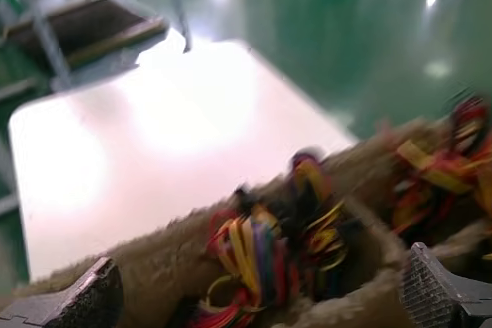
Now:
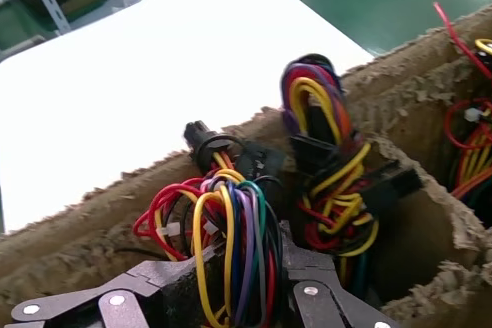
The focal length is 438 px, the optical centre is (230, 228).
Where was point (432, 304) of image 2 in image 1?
[374, 292]
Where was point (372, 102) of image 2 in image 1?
[343, 174]
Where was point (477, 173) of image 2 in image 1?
[404, 222]
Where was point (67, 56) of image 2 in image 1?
[79, 109]
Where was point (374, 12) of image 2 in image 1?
[341, 83]
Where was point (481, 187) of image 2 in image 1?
[407, 230]
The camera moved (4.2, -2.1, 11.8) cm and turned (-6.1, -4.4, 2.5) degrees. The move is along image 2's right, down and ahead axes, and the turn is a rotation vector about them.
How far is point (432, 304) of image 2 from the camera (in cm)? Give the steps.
In image 1: (374, 292)
Lens distortion: small
Without the rotation = (374, 292) rotated by (6.1, 4.4, -2.5) degrees = (413, 239)
Shift in y = 239 - 304 = -65 px
Pixels from centre = 239 - 228 = 11 px
Depth = (focal length * move down - pixels from centre * move ahead) / shift = (438 * (-2.1) - 11 * 11.8) / (-65) = (-919.8 - 129.8) / (-65) = -1049.6 / (-65) = 16.1 cm
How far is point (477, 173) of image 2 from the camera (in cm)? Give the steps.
In image 1: (404, 222)
Lens distortion: small
Without the rotation = (404, 222) rotated by (6.1, 4.4, -2.5) degrees = (444, 165)
Shift in x = 444 - 477 = -33 px
Pixels from centre = 444 - 230 = 214 px
Depth = (focal length * move right - pixels from centre * move ahead) / shift = (438 * 4.2 - 214 * 11.8) / (-33) = (1839.6 - 2525.2) / (-33) = -685.6 / (-33) = 20.8 cm
